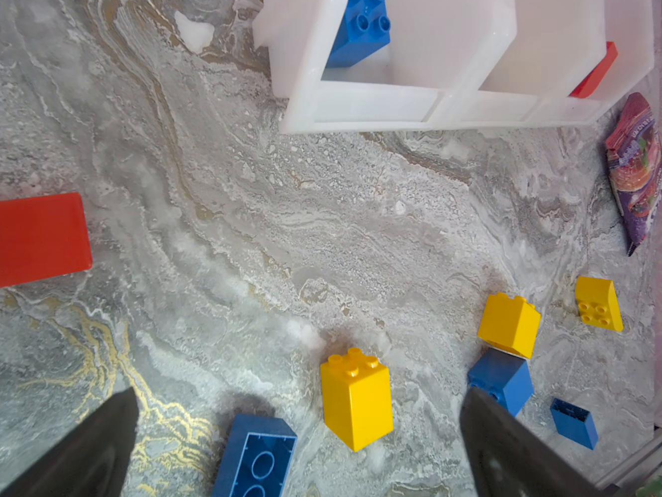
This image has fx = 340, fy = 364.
If this camera image were flipped horizontally once, which side of the small red square plastic brick near (29, 241) would the yellow lego near (357, 384) be on: left or right? Format: JSON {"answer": "left"}
If a robot sorting these two by position mixed up its rule and ordered them right-to-left instead of left-to-right, which comes first, the yellow lego near (357, 384) or the small red square plastic brick near (29, 241)? Format: JSON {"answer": "the yellow lego"}
Treating the picture as a map oriented with south at the top, which is further south: the small red square plastic brick near (29, 241) or the yellow lego near (357, 384)? Format: JSON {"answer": "the small red square plastic brick"}
